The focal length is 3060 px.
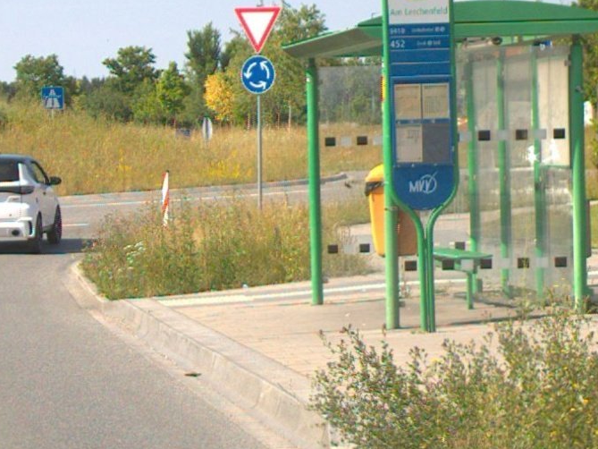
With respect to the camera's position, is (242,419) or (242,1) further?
(242,1)

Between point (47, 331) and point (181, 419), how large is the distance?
34.4 ft

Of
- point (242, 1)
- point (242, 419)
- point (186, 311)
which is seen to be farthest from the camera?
point (242, 1)

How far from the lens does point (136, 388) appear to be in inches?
848

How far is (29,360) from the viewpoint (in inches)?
982

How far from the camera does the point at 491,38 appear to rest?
78.9ft

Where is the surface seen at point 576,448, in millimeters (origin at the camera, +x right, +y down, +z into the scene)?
(1189, 953, 13202)

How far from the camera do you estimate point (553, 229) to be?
24.2 m

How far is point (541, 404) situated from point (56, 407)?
745 cm

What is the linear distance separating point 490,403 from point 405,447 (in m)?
0.42

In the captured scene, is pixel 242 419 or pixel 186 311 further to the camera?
pixel 186 311

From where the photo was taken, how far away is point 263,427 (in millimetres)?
18329

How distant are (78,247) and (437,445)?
33022mm

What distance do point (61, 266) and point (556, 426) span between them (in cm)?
2938

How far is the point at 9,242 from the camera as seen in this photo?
155ft

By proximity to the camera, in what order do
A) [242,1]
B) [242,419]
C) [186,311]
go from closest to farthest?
[242,419] → [186,311] → [242,1]

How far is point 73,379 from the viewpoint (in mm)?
22633

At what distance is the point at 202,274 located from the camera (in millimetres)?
33874

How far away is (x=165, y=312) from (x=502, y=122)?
4.06 m

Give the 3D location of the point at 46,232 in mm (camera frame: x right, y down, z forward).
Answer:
(-3782, 121, 45743)

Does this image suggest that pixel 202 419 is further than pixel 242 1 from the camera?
No

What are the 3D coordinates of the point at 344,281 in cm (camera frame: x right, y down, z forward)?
(42, 52, 2858)

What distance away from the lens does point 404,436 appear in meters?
13.6
